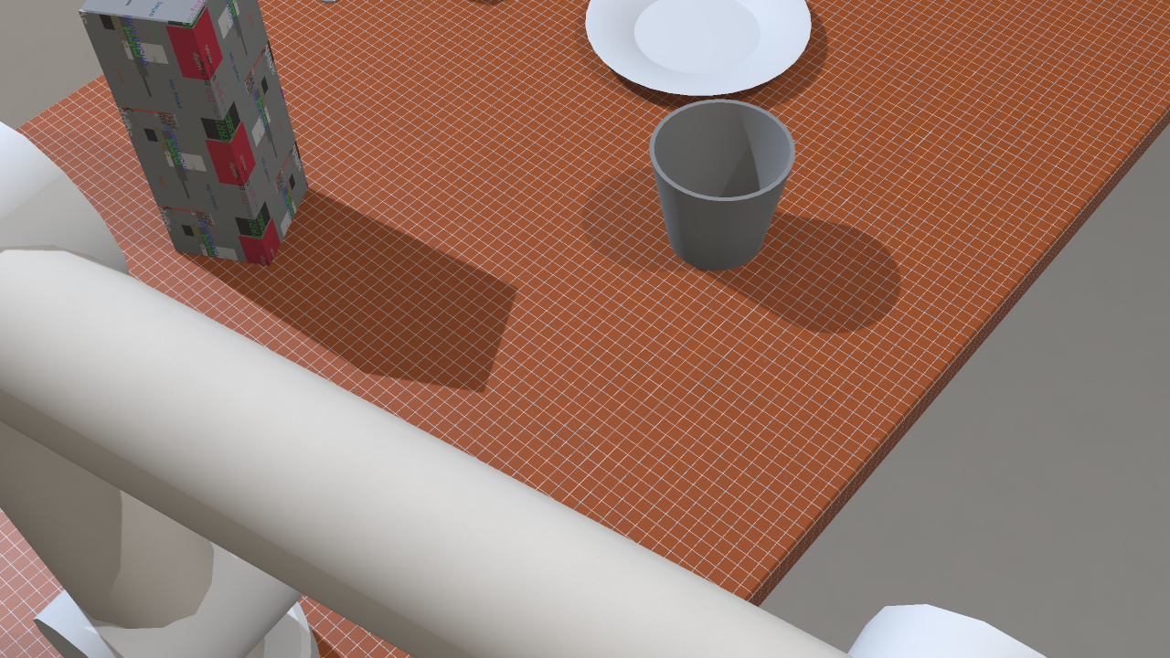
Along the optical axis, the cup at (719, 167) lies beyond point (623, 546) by 473 millimeters.
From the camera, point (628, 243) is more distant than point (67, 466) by 376 millimeters.
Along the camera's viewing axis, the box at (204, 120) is 765 millimeters out.
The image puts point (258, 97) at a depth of 804 millimeters.
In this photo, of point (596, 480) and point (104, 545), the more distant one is point (596, 480).
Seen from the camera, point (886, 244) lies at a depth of 860 millimeters.
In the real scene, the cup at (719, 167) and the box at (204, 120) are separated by 325 millimeters, point to point.
